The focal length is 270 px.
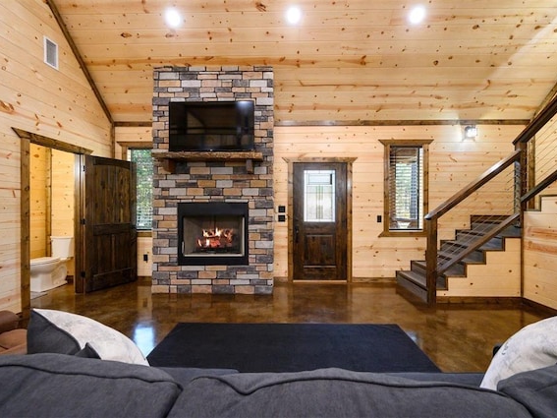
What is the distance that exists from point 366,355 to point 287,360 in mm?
688

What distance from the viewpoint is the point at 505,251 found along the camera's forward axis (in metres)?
3.47

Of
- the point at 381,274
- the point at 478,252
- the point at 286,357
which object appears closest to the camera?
the point at 286,357

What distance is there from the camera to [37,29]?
3215mm

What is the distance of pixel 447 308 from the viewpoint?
3310 millimetres

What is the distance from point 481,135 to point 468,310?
302 cm

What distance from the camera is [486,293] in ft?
11.3

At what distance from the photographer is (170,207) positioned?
13.1 ft

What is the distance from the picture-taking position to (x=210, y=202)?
157 inches

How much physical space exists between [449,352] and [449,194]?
9.98 feet

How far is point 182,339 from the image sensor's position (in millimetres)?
2531

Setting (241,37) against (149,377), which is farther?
(241,37)

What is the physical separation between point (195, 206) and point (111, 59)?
7.94 ft

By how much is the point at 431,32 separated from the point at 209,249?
4.26m

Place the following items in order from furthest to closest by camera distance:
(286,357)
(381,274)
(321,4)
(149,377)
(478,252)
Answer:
(381,274)
(478,252)
(321,4)
(286,357)
(149,377)

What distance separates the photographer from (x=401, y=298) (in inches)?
147

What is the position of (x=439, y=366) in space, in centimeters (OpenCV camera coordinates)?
(128, 125, 212)

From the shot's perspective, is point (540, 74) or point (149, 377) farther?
point (540, 74)

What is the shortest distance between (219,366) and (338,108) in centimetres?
397

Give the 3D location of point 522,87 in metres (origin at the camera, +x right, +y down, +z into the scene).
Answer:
(3.75, -1.88, 4.11)

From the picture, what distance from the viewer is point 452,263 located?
137 inches

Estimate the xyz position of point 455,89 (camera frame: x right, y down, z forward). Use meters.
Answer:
(2.75, -1.85, 4.14)
